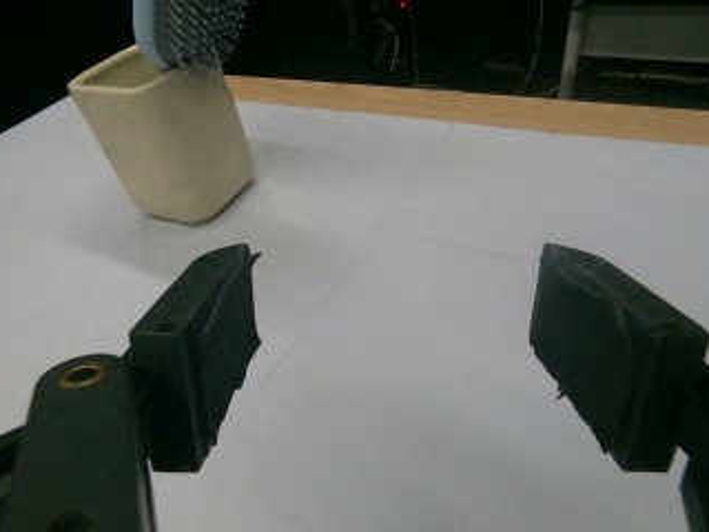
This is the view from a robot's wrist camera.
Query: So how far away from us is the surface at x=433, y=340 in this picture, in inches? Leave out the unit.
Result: 9.9
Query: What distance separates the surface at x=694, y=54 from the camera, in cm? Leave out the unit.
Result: 134.7
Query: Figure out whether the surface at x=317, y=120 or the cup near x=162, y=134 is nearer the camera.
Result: cup near x=162, y=134
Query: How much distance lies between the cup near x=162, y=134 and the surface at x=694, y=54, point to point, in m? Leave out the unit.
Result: 1.589
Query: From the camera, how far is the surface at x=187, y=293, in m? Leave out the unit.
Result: 0.081
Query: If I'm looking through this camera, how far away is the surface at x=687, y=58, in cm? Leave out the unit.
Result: 136.5
